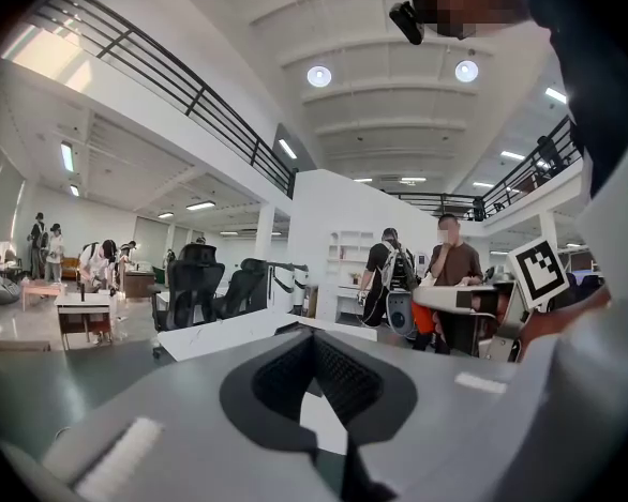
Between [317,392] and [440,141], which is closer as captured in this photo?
[317,392]

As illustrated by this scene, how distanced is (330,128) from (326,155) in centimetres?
158.3

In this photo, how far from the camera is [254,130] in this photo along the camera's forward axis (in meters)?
2.980

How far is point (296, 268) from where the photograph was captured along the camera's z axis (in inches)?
130.24

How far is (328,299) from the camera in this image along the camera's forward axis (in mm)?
3090

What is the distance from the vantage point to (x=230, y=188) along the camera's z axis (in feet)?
10.076

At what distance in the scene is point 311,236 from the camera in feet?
12.619

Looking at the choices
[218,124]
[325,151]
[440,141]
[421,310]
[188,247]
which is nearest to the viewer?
[421,310]

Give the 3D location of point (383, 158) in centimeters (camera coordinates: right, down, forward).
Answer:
(294.5, -397.8, 610.6)

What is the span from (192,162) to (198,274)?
1767 millimetres

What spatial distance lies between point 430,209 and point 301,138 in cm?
516.4

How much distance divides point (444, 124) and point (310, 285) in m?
6.518

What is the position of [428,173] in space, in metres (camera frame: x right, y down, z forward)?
(5.280, -3.625, 6.192)

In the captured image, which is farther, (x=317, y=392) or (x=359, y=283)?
(x=359, y=283)

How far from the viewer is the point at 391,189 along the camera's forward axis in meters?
7.163

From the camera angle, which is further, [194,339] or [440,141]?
[440,141]

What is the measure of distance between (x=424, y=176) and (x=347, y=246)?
6.408 metres

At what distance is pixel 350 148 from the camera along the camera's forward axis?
19.383ft

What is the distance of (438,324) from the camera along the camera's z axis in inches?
6.47

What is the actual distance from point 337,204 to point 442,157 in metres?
5.534

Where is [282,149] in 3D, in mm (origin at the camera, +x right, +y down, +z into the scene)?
(-1158, -3716, 5311)

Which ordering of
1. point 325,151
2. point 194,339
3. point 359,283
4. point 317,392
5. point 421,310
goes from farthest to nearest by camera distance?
point 325,151 > point 359,283 > point 194,339 > point 317,392 > point 421,310

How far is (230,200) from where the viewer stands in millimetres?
3707
